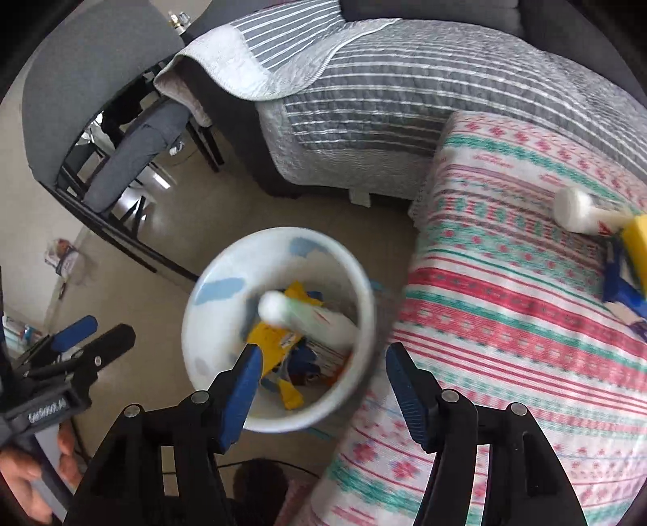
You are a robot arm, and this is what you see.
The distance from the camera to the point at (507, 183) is 165 mm.
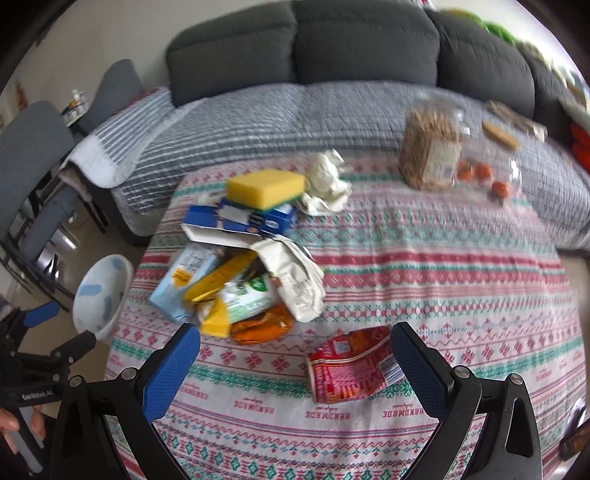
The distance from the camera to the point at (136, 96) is 710 mm.
